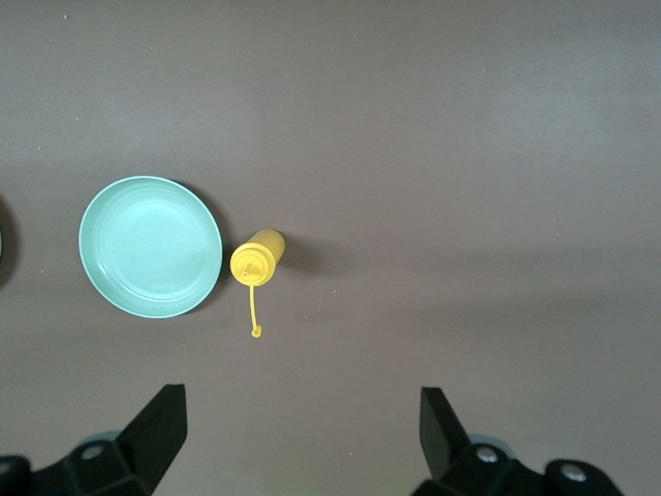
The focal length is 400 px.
**Question:** Give me the in-plane correction for aiming the gripper at the yellow squeeze bottle located at column 253, row 262. Measure in inches. Count right and up as positive.
**Answer:** -2.7, +0.7

**Question:** The yellow squeeze bottle located at column 253, row 262 — how far ahead of the fingertips along the approach axis (inches)?
**Answer:** 10.1

